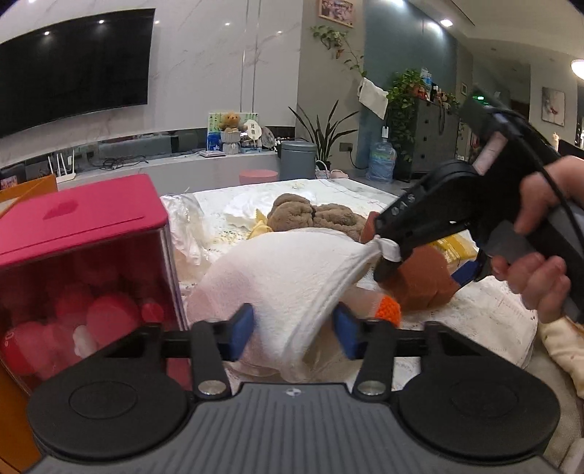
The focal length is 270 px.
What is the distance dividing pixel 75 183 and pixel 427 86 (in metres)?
3.433

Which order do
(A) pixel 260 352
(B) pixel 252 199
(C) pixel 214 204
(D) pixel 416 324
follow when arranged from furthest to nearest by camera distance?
(C) pixel 214 204, (B) pixel 252 199, (D) pixel 416 324, (A) pixel 260 352

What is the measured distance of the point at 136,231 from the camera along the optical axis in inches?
3.65

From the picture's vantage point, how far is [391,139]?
101.57 inches

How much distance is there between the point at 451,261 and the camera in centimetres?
25.7

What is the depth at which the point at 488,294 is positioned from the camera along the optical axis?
0.831ft

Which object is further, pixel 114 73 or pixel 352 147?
pixel 352 147

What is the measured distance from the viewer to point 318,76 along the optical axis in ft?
6.533

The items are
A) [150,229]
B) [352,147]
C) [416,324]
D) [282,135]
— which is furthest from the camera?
[352,147]

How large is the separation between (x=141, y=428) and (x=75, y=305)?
0.272 ft

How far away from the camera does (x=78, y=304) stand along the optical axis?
0.305 feet

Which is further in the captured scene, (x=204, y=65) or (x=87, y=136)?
(x=204, y=65)

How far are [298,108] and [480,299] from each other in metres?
2.142

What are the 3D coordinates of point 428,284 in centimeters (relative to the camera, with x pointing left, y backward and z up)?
(-12.1, -22.0, -3.6)

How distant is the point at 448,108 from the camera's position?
8.826ft

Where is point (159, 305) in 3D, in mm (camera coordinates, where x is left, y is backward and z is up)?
(63, -117, -29)

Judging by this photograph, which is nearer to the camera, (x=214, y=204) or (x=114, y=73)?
(x=214, y=204)

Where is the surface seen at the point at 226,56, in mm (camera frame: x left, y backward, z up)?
(459, -1542, 1313)

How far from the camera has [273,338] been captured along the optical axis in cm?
13.8

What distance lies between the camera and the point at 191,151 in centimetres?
174.7

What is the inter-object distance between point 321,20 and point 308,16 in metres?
0.130

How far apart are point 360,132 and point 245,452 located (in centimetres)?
278.7
